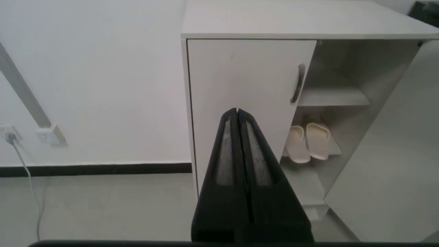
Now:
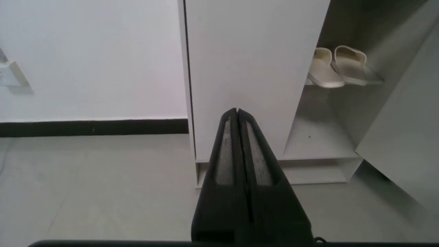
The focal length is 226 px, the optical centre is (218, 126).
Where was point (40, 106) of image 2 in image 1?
[72, 154]
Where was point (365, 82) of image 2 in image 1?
[326, 157]
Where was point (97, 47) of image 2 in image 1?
[122, 116]
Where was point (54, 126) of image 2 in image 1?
[83, 168]
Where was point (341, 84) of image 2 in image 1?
[308, 159]
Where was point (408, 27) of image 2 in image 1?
[356, 122]
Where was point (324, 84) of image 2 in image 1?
[295, 159]
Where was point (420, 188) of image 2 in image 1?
[363, 235]
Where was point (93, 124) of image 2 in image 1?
[115, 166]
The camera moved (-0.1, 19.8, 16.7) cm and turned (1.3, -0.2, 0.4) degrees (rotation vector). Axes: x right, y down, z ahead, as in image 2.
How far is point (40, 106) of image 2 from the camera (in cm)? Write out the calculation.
In image 1: (72, 154)
Lens distortion: small
Corrected for the turn = (72, 154) rotated by (-1.3, 0.2, -0.4) degrees = (73, 160)
Disparity in y = 160 - 106 = 54 px
Pixels from centre = 160 - 126 = 34 px
Depth = (focal length * move down - pixels from centre * move ahead) / disparity = (226 * 19.8 - 34 * 16.7) / 54 = (4474.8 - 567.8) / 54 = 3907 / 54 = 72.4 cm
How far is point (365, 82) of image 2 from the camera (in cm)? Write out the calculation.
In image 1: (326, 157)
Lens distortion: small
Corrected for the turn = (326, 157) rotated by (-1.3, 0.2, -0.4) degrees = (328, 162)
Disparity in y = 162 - 82 = 80 px
Pixels from centre = 162 - 126 = 36 px
Depth = (focal length * move down - pixels from centre * move ahead) / disparity = (226 * 19.8 - 36 * 16.7) / 80 = (4474.8 - 601.2) / 80 = 3873.6 / 80 = 48.4 cm
